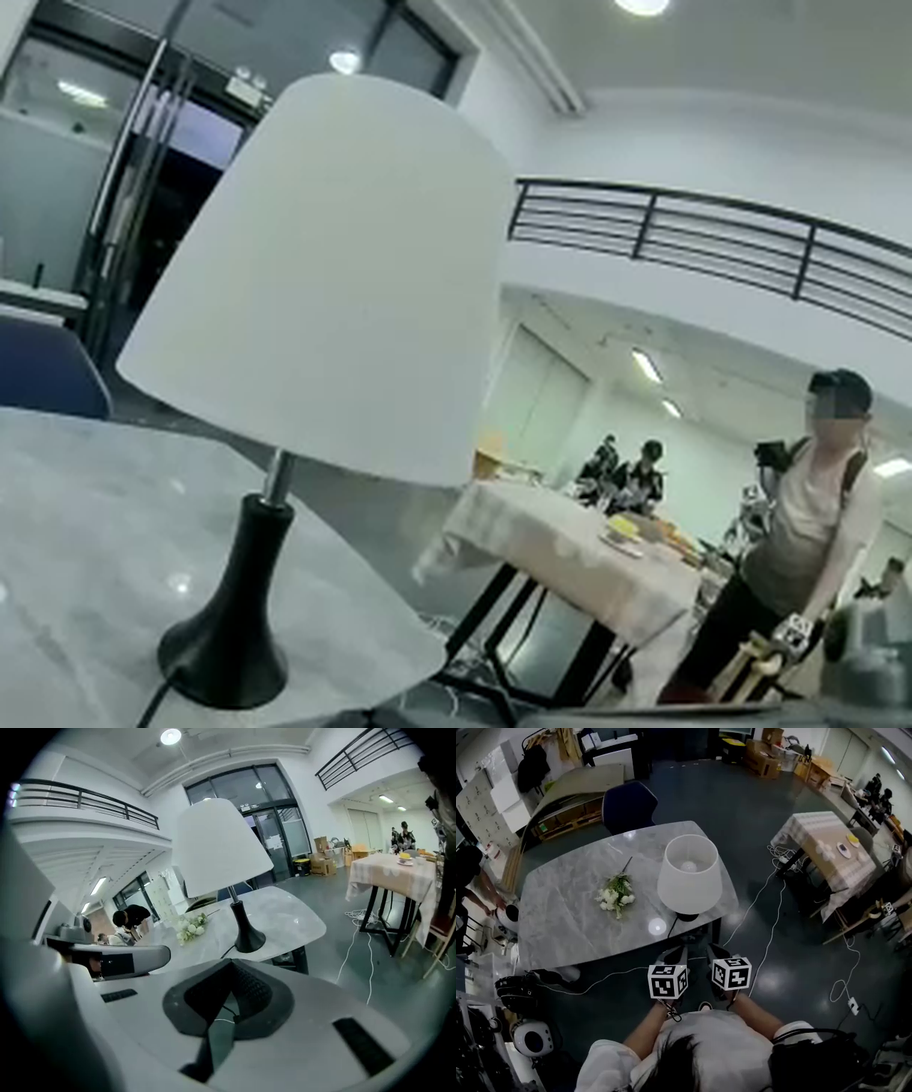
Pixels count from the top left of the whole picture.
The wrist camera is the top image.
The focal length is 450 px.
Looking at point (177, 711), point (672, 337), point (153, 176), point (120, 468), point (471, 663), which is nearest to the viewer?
point (177, 711)

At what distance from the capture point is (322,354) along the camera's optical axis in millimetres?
177

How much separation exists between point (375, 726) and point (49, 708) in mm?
236

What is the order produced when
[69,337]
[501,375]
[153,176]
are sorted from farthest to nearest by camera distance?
[501,375] > [153,176] > [69,337]

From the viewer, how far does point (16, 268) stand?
219.3 centimetres

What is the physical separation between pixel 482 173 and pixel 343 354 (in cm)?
11.9

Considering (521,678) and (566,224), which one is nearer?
(521,678)

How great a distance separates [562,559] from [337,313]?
1.159 metres

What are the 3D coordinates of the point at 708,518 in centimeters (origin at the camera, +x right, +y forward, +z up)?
(298.5, 484.9, -161.1)

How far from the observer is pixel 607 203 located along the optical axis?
15.664 ft

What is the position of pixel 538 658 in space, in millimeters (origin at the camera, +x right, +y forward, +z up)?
(457, 1858, -1359)

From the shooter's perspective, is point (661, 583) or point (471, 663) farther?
point (471, 663)

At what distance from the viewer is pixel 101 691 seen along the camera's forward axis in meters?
0.167

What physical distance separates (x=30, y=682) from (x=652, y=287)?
15.770 feet

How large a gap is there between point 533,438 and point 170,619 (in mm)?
5774

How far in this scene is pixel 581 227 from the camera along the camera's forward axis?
4907 mm

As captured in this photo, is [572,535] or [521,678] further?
[521,678]

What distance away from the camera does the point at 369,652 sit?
33.7 cm

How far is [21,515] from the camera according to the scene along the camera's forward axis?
283 mm

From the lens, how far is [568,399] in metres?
6.163

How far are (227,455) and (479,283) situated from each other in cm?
64.5

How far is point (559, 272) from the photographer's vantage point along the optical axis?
4868 mm

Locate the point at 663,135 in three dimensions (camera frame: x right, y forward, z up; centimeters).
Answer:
(218.1, 467.2, 243.0)
